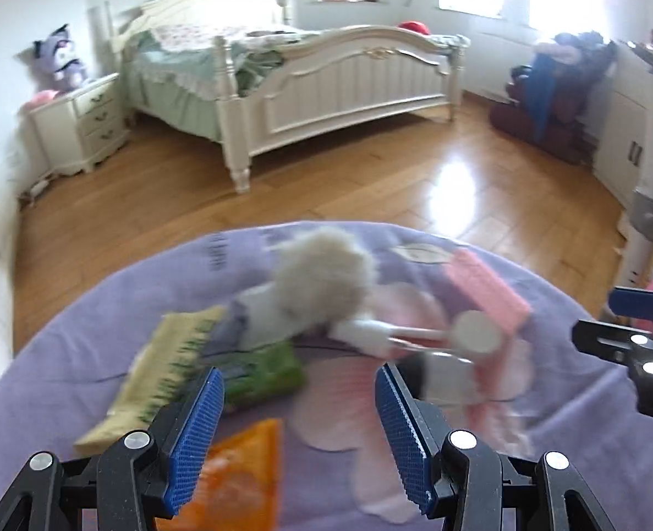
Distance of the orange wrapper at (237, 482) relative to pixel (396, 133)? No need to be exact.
That's roughly 217 centimeters.

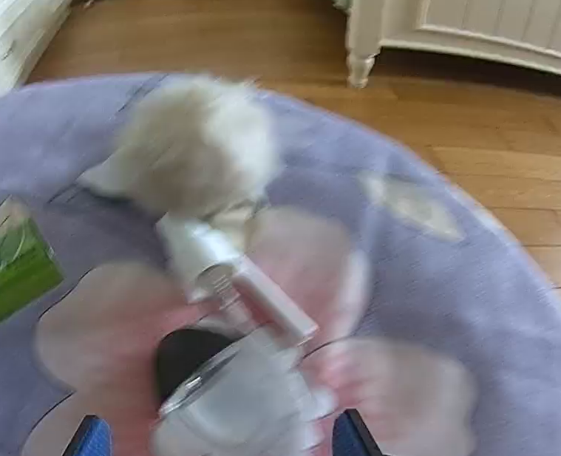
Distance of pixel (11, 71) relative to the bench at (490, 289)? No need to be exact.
That's roughly 158 centimeters.

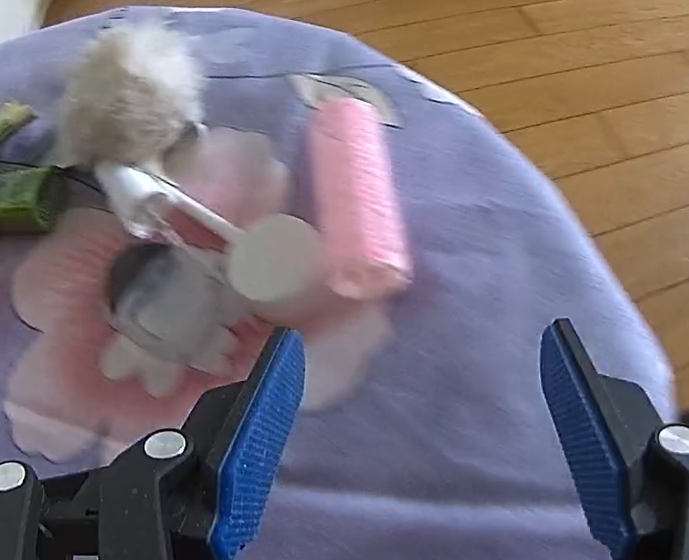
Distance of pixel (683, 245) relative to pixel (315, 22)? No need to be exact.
That's roughly 90 centimeters.

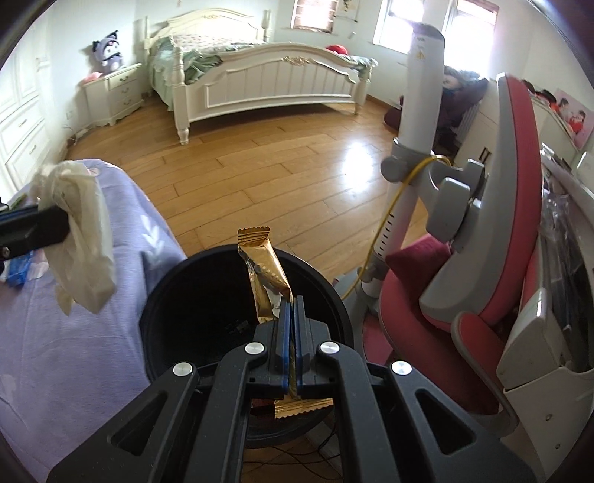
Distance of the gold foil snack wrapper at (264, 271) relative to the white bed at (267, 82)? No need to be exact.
That's roughly 176 centimeters.

